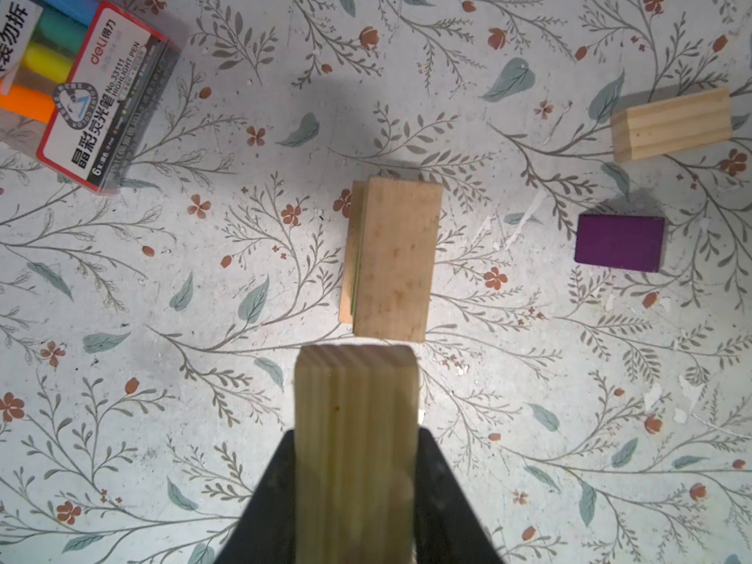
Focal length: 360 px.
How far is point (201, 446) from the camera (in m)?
0.239
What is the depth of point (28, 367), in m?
0.234
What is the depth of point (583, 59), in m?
0.218
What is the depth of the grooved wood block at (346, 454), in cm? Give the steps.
True size ~ 2.8 cm
Opposite edges: (295, 454), (415, 455)
Apparent size = sqrt((415 - 295)**2 + (455 - 454)**2) = 120 px
Depth = focal length * true size / apparent size = 360 * 2.8 / 120 = 8.4 cm
